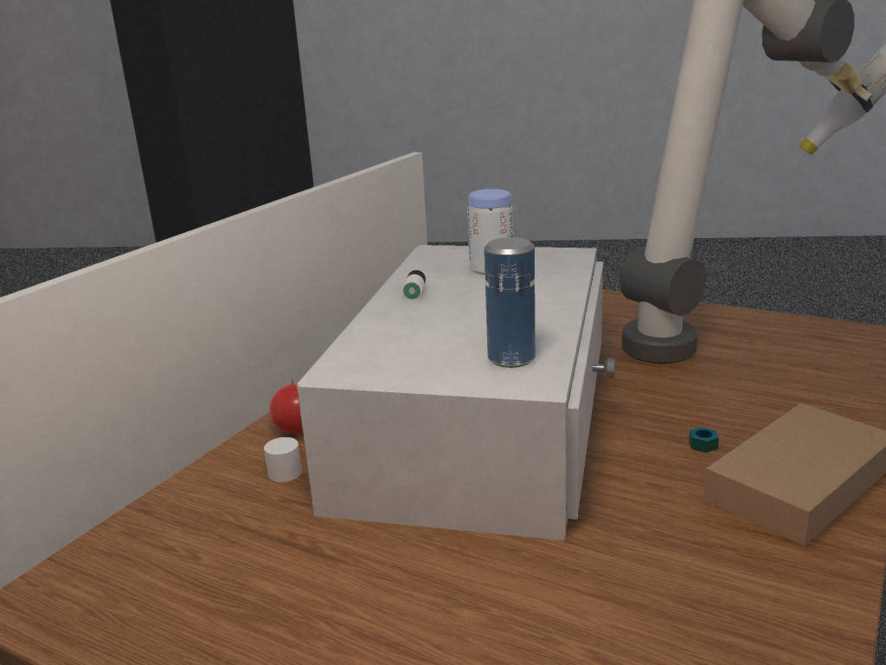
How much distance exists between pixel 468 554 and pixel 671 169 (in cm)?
66.0

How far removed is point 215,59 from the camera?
199.4 centimetres

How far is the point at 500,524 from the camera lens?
89.2 centimetres

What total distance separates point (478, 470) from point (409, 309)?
28.5cm

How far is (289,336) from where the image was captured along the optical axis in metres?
1.412

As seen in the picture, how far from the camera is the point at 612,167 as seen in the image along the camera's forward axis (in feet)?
12.939

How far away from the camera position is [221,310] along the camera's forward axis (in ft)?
4.134

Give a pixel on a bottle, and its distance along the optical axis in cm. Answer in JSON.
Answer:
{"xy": [848, 104], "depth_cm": 143.2}

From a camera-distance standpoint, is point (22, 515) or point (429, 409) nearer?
point (429, 409)

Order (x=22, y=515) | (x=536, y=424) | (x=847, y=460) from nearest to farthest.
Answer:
(x=536, y=424) → (x=847, y=460) → (x=22, y=515)

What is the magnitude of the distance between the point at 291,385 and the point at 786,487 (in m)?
0.624

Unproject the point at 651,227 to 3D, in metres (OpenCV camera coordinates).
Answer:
(0.316, -0.160, 1.255)

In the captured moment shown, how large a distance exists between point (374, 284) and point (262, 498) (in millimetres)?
700

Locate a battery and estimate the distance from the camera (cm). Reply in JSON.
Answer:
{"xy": [414, 285], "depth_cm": 110.5}

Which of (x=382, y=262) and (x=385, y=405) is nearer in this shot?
(x=385, y=405)

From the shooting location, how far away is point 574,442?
2.804ft

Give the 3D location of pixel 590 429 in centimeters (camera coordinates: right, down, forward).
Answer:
(19.6, 12.8, 109.8)

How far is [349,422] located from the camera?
2.904ft

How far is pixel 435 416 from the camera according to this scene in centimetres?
85.8
